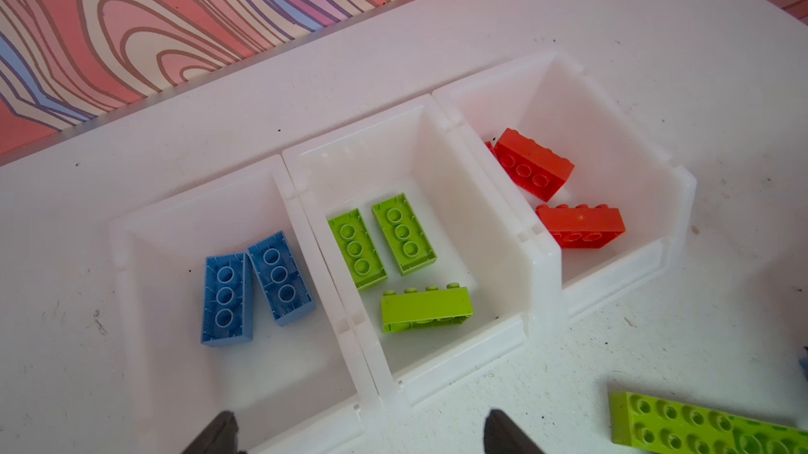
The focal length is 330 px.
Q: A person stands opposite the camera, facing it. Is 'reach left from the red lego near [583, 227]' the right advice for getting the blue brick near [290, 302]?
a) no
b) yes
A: a)
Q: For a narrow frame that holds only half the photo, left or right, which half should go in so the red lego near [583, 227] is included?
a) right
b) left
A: a)
